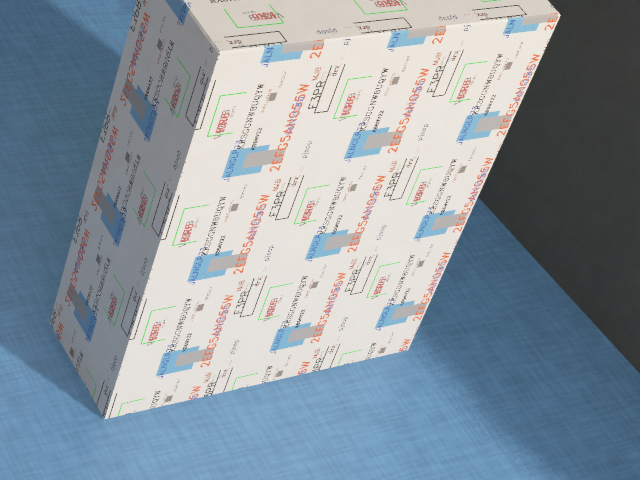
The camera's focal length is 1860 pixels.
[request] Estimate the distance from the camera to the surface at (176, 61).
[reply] 27.6 inches from the camera.
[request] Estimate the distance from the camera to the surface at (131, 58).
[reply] 28.8 inches from the camera.
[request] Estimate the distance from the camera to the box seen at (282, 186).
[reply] 29.5 inches from the camera.
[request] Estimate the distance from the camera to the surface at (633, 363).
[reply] 36.6 inches from the camera.
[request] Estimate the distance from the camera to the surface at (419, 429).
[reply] 33.6 inches from the camera.
